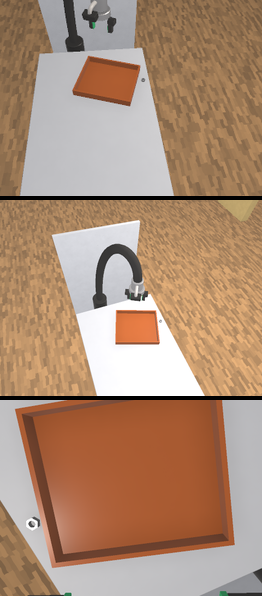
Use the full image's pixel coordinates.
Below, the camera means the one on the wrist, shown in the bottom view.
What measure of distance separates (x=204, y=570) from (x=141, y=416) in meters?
0.239

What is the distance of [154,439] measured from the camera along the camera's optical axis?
0.334 metres

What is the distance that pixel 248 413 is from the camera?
0.320 metres

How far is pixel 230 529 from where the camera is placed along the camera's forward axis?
12.55 inches

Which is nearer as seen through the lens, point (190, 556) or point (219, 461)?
point (219, 461)

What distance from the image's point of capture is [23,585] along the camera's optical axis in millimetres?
1224

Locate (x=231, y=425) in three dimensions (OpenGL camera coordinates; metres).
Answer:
(0.134, 0.096, -0.325)

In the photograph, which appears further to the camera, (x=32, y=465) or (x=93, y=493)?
(x=93, y=493)

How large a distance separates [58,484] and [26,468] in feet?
0.163

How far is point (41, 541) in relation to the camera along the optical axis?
0.378 m

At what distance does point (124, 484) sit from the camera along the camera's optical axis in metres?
0.349

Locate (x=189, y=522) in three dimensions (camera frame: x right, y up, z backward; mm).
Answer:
(84, -34, -351)

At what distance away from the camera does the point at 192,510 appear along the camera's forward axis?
1.141 ft

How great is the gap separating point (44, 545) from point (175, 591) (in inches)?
8.29

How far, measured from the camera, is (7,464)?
0.360 m

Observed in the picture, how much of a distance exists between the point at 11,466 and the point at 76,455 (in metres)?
0.095

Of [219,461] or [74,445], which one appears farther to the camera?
[74,445]
